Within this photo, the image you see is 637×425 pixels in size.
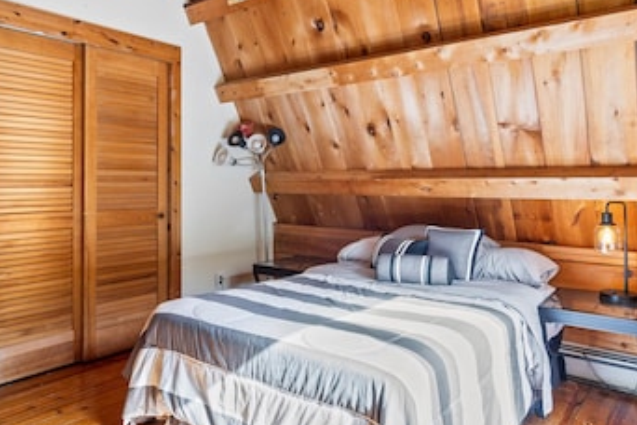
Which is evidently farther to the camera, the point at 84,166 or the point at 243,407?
the point at 84,166

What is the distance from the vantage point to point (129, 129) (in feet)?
11.4

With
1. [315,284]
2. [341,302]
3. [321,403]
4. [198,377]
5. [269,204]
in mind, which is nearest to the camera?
[321,403]

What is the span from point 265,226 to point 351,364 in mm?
3075

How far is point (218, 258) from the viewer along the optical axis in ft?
13.8

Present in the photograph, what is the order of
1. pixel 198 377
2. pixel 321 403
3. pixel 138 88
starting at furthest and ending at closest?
pixel 138 88 > pixel 198 377 > pixel 321 403

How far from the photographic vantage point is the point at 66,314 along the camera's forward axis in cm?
323

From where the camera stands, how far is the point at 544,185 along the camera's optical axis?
117 inches

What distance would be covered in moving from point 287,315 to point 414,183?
5.39ft

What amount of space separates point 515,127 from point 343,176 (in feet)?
4.30

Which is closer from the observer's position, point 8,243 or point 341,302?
point 341,302

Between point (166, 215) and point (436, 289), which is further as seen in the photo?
point (166, 215)

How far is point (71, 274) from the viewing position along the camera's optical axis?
3247 millimetres

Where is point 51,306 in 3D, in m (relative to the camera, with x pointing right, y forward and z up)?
(-1.71, 3.15, -0.60)

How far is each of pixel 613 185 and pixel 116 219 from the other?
3.11 metres

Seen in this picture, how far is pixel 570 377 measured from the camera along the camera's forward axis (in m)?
3.16

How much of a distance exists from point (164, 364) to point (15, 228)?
1481 millimetres

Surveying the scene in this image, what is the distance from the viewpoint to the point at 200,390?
2.03 metres

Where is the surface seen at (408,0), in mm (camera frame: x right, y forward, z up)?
(510, 2874, 1200)

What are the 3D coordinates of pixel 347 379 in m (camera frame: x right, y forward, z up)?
(0.09, 1.61, -0.54)

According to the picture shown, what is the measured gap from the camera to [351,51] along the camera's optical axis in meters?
3.28

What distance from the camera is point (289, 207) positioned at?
177 inches

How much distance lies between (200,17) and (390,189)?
6.19 feet
